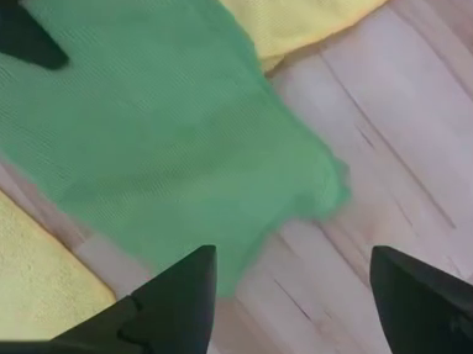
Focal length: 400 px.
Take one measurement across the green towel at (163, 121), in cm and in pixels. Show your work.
Actual span ≈ 18.6 cm
Edge pixels: (30, 10), (283, 221)
Span in the image = sqrt((283 - 30)^2 + (221 - 10)^2) = 329 px
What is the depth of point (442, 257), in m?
0.270
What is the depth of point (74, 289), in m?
0.295
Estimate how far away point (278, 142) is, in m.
0.269
